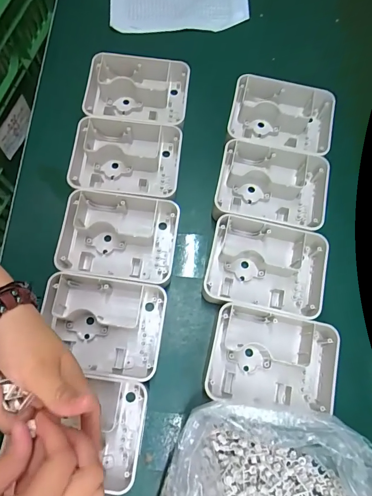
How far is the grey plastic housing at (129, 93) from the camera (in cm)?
47.1
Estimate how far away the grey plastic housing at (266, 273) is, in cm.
41.0
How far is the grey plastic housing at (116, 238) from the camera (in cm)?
41.9
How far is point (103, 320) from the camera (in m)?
0.37
